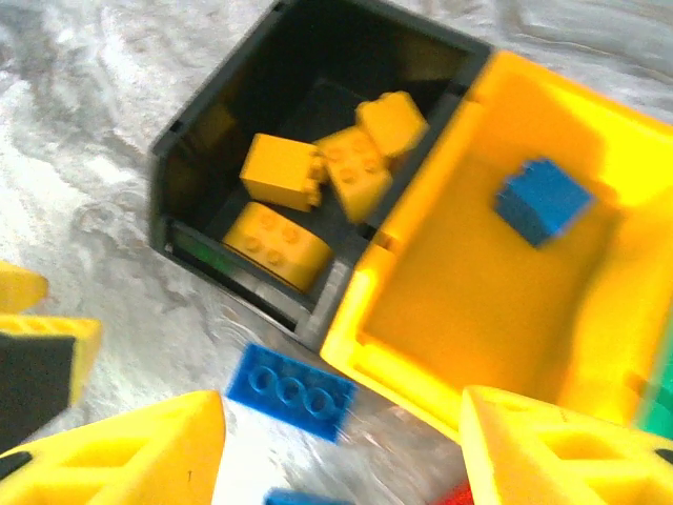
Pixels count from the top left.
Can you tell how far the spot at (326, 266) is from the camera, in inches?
The spot at (326, 266) sits about 10.2 in away.
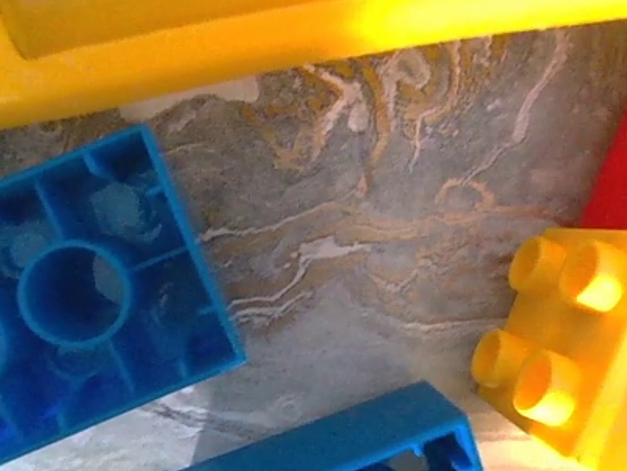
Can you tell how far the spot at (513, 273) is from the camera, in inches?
The spot at (513, 273) sits about 4.0 in away.
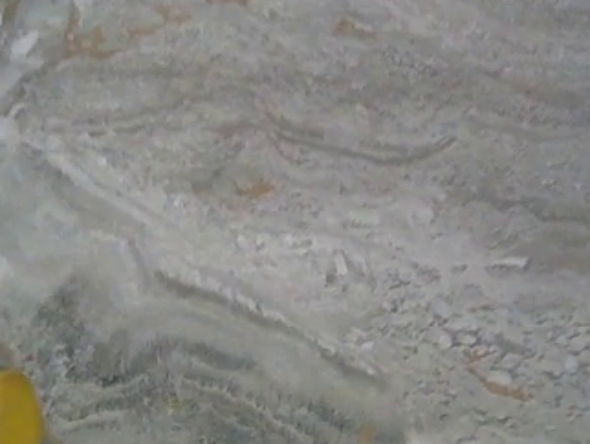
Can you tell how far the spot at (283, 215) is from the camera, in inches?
The spot at (283, 215) sits about 7.2 in away.
